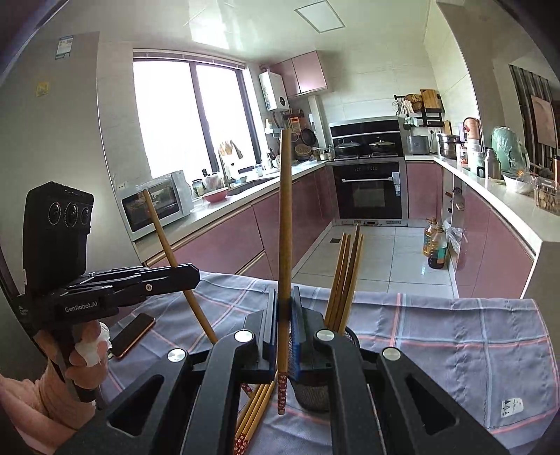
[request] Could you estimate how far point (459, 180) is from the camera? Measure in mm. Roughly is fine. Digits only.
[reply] 1054
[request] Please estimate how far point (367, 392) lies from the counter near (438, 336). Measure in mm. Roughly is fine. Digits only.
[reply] 307
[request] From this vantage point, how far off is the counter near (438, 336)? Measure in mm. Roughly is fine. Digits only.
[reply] 243
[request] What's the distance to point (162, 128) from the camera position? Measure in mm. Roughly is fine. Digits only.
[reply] 1311
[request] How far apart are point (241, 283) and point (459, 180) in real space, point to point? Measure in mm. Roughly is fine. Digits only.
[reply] 1520
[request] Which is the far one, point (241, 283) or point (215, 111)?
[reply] point (215, 111)
